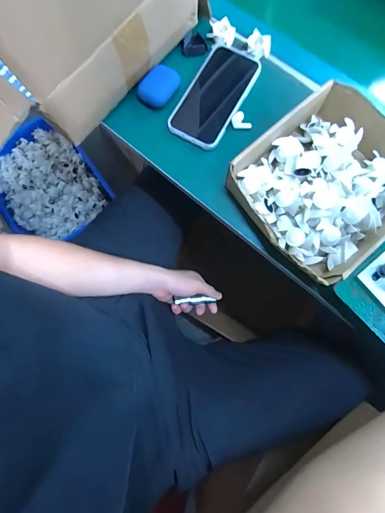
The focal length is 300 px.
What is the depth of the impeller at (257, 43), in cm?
48.1
